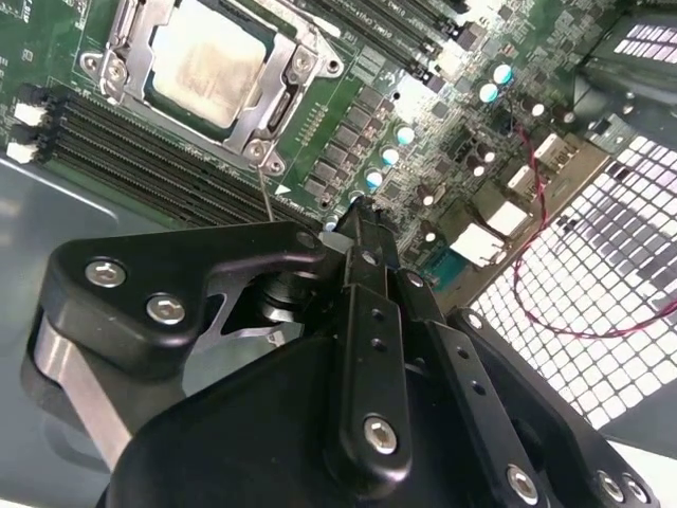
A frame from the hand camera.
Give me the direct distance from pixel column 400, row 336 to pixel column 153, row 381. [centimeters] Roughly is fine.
5 centimeters.
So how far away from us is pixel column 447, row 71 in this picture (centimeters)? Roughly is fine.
17 centimeters.
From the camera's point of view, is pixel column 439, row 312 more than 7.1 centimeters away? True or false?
True.
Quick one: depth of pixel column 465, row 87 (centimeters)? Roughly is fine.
19 centimeters.
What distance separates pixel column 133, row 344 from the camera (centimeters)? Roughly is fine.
6 centimeters.
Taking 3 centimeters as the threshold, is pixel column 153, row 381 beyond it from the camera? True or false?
True.
